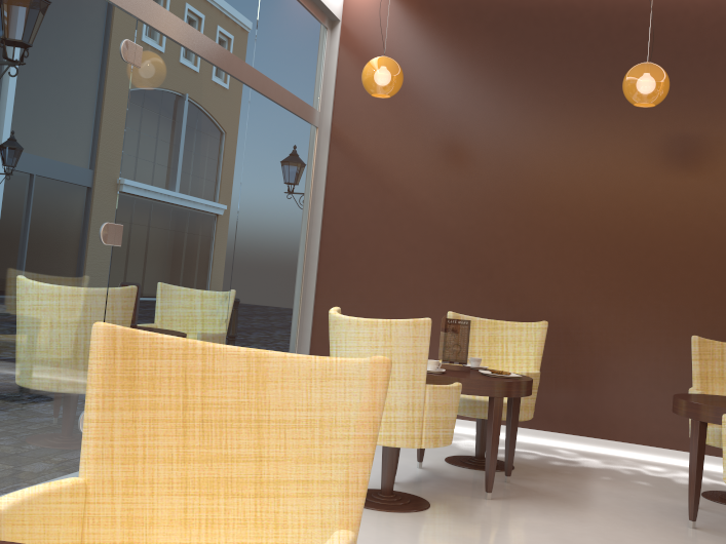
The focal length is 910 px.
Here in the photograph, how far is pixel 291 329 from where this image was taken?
784cm

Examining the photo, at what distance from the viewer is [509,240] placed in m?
7.65

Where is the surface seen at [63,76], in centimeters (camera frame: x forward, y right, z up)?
(436, -145, 95)

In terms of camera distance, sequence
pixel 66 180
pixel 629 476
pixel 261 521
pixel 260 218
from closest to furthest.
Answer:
pixel 261 521 → pixel 66 180 → pixel 629 476 → pixel 260 218

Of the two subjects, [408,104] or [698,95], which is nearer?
[698,95]

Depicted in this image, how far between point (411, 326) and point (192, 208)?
1.93 metres

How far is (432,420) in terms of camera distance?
186 inches

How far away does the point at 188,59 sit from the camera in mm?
5573

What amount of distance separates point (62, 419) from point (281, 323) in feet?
10.2

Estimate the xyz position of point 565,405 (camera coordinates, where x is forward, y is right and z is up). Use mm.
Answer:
(7456, 1642, -1084)

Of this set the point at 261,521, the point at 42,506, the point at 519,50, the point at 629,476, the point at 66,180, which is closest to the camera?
the point at 42,506

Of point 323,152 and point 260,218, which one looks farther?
point 323,152

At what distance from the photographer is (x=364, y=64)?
8.07 m

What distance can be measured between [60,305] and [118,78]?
4.11ft

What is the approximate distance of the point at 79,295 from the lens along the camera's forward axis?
4684 millimetres

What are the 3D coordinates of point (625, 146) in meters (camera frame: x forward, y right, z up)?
(7.37, 2.14, 1.02)

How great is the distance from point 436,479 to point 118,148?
2750 millimetres

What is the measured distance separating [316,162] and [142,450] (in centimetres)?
613

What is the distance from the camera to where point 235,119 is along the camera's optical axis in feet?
20.8

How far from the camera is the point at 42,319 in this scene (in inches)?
173

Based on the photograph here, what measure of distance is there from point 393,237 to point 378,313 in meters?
0.68

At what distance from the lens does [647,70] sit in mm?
5829

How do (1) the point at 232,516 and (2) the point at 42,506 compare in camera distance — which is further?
(1) the point at 232,516
